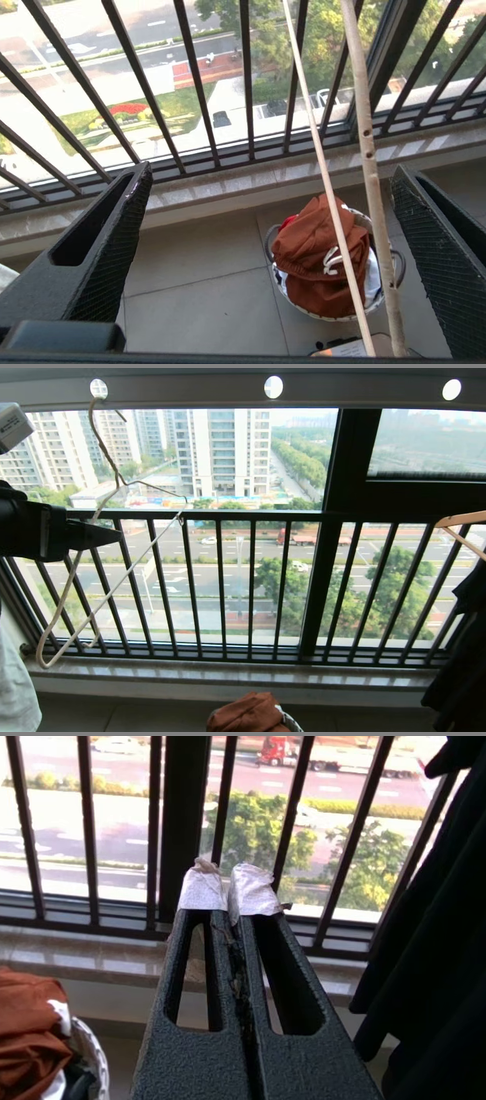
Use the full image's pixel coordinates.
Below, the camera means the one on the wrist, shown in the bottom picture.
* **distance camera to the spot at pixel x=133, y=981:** 1.139 m
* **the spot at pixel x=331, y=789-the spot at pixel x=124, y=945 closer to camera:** The spot at pixel x=331, y=789
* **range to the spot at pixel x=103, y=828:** 0.991 m
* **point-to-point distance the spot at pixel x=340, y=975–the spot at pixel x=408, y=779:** 0.456 m
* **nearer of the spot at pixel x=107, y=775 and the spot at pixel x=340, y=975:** The spot at pixel x=107, y=775
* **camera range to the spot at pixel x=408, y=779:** 0.935 m
